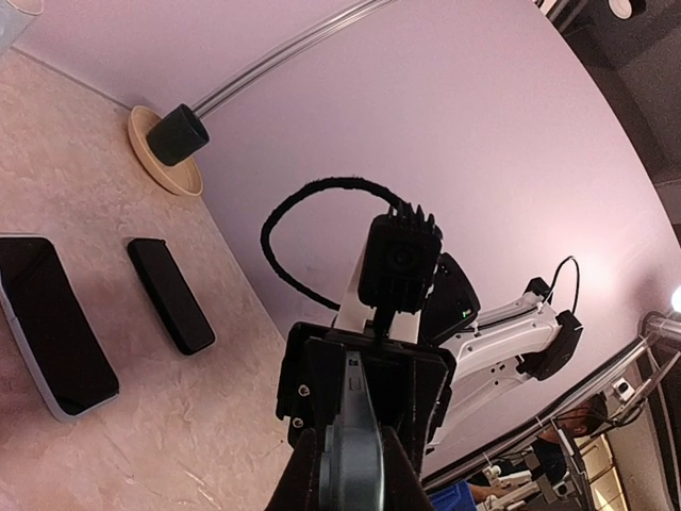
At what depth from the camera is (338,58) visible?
77.2cm

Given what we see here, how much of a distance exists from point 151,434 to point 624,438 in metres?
5.72

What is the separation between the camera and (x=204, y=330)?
436 millimetres

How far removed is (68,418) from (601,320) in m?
0.95

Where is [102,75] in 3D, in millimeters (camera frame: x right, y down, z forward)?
(-407, -309, 499)

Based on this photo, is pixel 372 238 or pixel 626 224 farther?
pixel 626 224

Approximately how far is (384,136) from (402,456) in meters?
0.75

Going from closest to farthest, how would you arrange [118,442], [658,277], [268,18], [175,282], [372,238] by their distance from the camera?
[372,238]
[118,442]
[175,282]
[268,18]
[658,277]

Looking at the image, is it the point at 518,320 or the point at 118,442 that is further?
the point at 518,320

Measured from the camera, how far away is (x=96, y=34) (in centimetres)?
41.3

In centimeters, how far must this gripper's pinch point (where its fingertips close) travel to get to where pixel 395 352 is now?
10.6

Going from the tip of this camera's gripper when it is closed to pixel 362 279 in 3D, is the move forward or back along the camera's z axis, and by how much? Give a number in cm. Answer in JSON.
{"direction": "forward", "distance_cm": 9.5}

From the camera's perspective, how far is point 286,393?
0.20 metres

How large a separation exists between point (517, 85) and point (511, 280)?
441 millimetres

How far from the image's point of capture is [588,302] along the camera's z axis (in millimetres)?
722

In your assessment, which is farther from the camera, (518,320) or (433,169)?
(433,169)

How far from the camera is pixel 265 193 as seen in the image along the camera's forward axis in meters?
0.79

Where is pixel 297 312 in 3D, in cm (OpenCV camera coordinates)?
(-9.3, 11.8, 78.1)

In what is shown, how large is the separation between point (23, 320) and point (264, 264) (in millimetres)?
598

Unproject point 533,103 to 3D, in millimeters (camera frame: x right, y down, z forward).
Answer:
(435, -345, 728)

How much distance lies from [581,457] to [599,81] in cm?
264.2

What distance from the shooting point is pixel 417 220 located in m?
0.18

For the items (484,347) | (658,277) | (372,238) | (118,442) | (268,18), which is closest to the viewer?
(372,238)

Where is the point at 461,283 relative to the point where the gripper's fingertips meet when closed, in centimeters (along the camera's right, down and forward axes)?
(9.8, -2.8, 20.6)

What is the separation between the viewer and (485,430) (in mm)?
755

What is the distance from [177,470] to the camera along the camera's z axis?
268 millimetres

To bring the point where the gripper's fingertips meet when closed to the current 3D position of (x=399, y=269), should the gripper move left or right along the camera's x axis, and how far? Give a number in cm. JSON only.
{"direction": "right", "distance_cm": 2.7}
